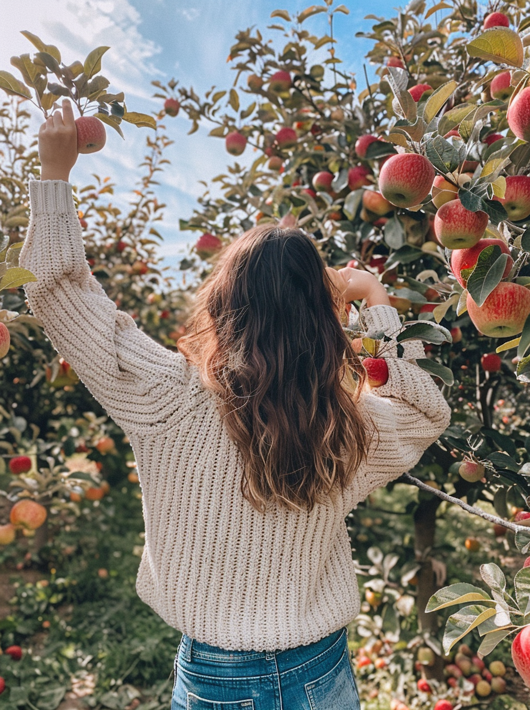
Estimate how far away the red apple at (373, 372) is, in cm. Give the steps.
Endpoints: (374, 358), (374, 387)
Physical size ≈ 6.1 cm
Size in pixels = 387 - 358 = 29 px
Focal length ≈ 560 px
Depth = focal length × physical size / size in pixels = 560 × 6.1 / 29 = 117.8 cm
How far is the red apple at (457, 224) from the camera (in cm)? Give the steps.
Endpoints: (434, 222), (488, 222)
Physical size ≈ 9.5 cm
Size in pixels = 488 - 434 = 54 px
Depth = focal length × physical size / size in pixels = 560 × 9.5 / 54 = 98.5 cm
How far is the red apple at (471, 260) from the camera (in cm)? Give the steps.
Endpoints: (451, 269), (509, 253)
Physical size ≈ 11.0 cm
Size in pixels = √((509 - 451)² + (269 - 253)²) = 60 px
Depth = focal length × physical size / size in pixels = 560 × 11.0 / 60 = 102.7 cm
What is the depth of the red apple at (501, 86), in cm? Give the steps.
Endpoints: (503, 71), (503, 99)
Physical size ≈ 7.5 cm
Size in pixels = 99 - 71 = 28 px
Depth = focal length × physical size / size in pixels = 560 × 7.5 / 28 = 150.0 cm
